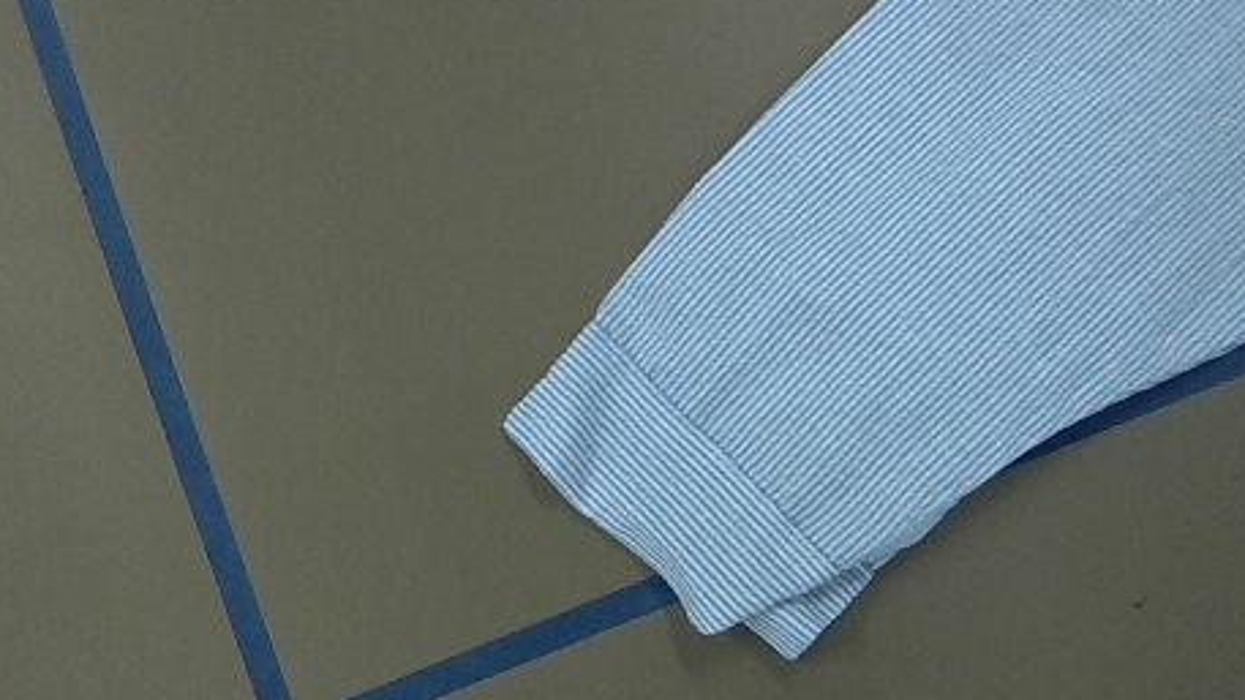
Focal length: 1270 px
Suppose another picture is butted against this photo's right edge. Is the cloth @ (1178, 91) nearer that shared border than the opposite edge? yes
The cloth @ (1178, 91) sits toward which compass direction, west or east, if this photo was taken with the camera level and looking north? east
